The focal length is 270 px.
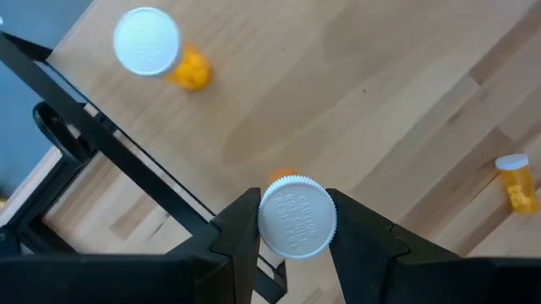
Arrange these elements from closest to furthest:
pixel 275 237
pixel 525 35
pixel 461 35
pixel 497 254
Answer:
pixel 275 237 < pixel 461 35 < pixel 525 35 < pixel 497 254

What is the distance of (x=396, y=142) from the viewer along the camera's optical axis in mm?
165

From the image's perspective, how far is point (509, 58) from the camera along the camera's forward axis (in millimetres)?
297

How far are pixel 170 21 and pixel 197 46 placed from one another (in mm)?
62

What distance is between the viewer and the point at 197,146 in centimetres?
17.2

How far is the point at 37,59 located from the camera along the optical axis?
0.509ft

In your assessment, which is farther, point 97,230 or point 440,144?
point 97,230

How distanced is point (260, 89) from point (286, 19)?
0.144ft

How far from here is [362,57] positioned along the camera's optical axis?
16.2 centimetres

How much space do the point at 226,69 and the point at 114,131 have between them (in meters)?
0.082

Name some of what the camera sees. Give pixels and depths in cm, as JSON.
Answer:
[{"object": "orange bottle", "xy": [149, 42], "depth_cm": 10.6}]

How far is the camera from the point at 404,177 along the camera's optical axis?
1.029ft

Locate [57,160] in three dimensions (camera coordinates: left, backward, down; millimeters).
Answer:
(249, -313, 7)

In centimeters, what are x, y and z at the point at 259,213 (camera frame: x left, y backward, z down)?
(0.4, -9.4, 2.0)

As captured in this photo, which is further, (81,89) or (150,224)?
(150,224)

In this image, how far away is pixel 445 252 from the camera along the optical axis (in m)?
0.061

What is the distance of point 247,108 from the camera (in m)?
0.168

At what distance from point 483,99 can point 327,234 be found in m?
0.315
